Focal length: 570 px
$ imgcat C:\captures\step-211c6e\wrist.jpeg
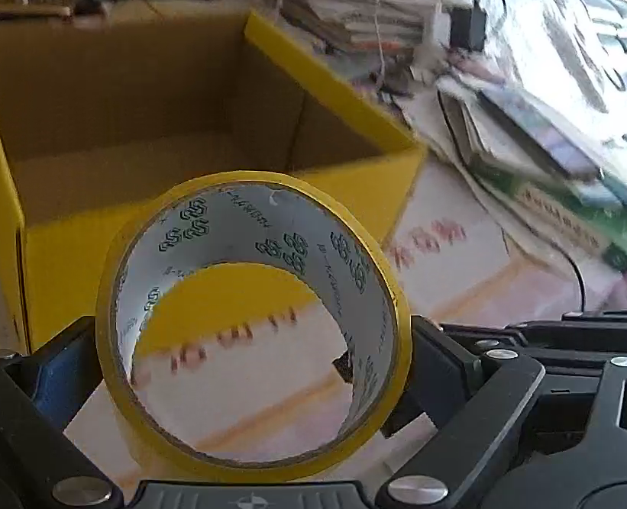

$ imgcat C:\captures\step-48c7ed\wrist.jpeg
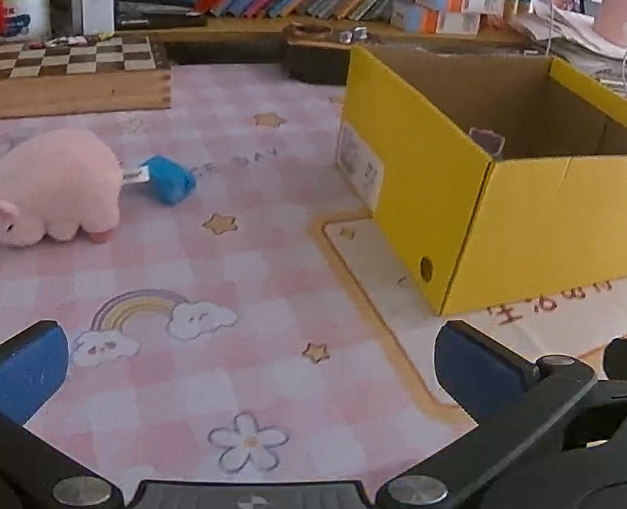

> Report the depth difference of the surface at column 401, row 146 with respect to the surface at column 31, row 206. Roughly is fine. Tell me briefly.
Around 6 cm, I think.
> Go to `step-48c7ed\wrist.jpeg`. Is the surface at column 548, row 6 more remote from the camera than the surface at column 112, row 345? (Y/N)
Y
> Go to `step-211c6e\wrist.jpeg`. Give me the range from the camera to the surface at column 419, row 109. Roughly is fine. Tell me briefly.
Roughly 60 cm.
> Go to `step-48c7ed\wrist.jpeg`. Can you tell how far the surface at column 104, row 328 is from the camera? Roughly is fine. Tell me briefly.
Depth: 32 cm.
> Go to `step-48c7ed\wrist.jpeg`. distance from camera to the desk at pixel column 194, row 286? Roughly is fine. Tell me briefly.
36 cm from the camera.
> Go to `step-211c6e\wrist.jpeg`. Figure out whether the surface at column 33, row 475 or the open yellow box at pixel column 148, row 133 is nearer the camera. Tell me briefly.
It's the surface at column 33, row 475.
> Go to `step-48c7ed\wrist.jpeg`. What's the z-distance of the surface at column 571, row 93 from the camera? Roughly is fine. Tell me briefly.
50 cm or so.
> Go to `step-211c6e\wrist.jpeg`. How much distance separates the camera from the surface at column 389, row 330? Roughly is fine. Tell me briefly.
The depth is 14 cm.
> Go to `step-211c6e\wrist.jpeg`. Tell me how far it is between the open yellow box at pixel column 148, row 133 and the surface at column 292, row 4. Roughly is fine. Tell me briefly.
Close to 37 cm.
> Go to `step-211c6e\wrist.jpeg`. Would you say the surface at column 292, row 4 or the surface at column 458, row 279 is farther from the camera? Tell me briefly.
I think the surface at column 292, row 4.
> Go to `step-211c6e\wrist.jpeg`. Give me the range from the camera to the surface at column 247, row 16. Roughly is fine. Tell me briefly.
Close to 43 cm.
